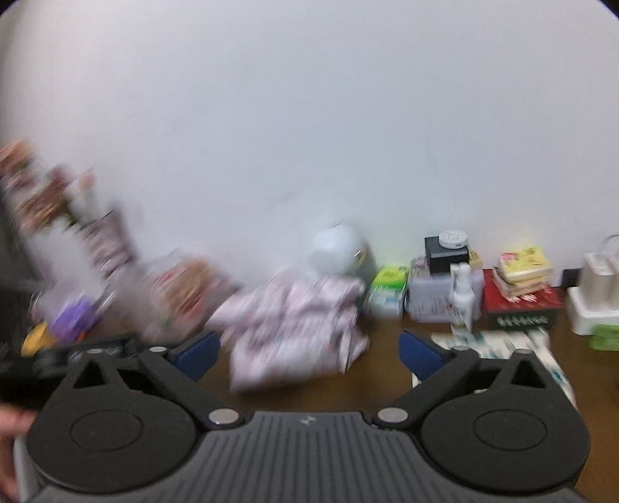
**What is the depth value of the wooden table at (379, 387)?
a. 18 cm
b. 11 cm
c. 48 cm
d. 29 cm**
d

**what depth is the point at (339, 243) at
a. 24 cm
b. 38 cm
c. 15 cm
d. 60 cm**
b

**I need to know: is the point at (170, 67) over 20 cm from the camera?
a. No
b. Yes**
b

**Looking at this photo, would you say the point at (424, 448) is nearer to the camera than the point at (91, 196)?
a. Yes
b. No**
a

**If I'm looking through this camera, how far away is the point at (89, 193)?
a. 31 cm
b. 63 cm**
b

